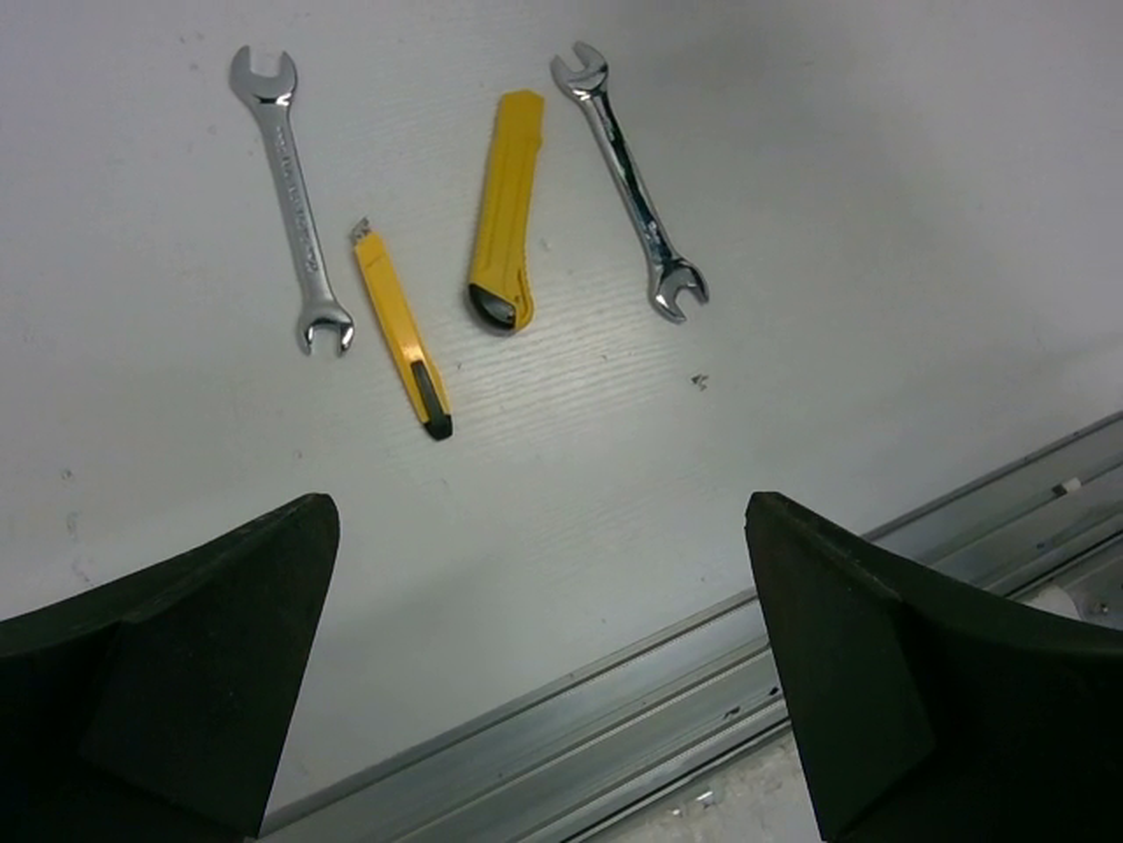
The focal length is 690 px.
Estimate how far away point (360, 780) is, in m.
0.30
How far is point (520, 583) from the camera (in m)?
0.33
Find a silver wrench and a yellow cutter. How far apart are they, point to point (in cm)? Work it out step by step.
Silver wrench: at (267, 95), depth ≈ 31.3 cm
Yellow cutter: at (418, 373), depth ≈ 31.6 cm
Offset across the image ≈ 14.6 cm
Depth offset = 31.6 - 31.3 = 0.3 cm
Straight-line distance = √(offset across the image² + depth offset²) = √(14.6² + 0.3²) = 14.6 cm
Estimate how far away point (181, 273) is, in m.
0.30
